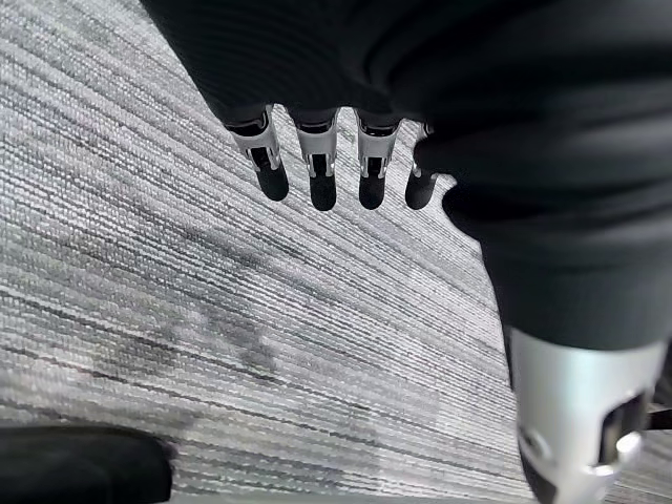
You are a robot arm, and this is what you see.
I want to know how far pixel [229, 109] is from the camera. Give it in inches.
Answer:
4.1 in
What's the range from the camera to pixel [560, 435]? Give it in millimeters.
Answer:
65 mm
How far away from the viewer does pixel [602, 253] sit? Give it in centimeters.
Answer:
3.9 cm
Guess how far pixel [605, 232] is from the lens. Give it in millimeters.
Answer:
39 mm
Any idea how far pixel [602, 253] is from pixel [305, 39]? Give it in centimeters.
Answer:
6.5 cm
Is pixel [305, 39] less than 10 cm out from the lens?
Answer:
yes
